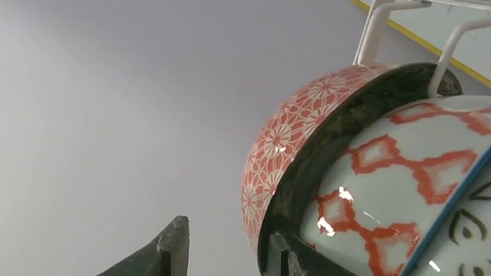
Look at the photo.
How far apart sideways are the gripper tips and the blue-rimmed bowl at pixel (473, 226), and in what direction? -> 5.8 centimetres right
